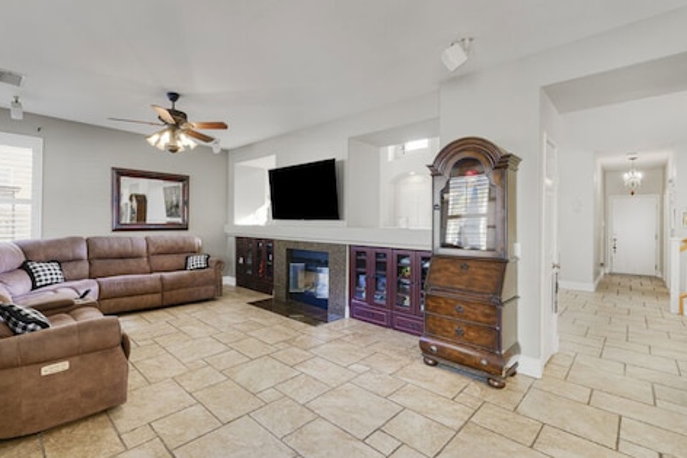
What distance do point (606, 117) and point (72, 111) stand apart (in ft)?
23.3

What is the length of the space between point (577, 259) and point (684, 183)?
193cm

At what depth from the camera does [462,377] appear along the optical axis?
3.01 m

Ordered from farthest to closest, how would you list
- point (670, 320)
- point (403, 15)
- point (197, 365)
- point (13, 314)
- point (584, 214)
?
1. point (584, 214)
2. point (670, 320)
3. point (197, 365)
4. point (403, 15)
5. point (13, 314)

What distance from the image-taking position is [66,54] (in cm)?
278

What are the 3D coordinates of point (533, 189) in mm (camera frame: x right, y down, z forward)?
(1518, -324, 3091)

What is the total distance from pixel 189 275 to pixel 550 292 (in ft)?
14.5

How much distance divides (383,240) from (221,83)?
2.48m

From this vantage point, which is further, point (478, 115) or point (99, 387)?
point (478, 115)

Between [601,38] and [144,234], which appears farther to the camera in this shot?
[144,234]

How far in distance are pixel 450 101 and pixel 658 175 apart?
27.1 ft

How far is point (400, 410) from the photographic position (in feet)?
7.96

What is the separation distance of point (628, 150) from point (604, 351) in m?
4.92

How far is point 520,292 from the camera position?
3164 mm

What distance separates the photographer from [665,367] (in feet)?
11.3

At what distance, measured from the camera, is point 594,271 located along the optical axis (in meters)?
7.46

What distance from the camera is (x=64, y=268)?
426 cm

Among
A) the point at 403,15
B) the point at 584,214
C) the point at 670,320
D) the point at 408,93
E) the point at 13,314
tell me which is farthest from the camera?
the point at 584,214

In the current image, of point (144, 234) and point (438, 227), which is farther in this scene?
point (144, 234)

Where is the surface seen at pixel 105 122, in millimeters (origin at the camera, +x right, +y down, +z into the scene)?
(-3533, -1566, 4794)

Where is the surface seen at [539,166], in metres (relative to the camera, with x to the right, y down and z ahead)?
(1.56, -0.51, 3.08)

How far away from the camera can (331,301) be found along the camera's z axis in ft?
15.8

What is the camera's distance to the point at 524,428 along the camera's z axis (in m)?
2.33
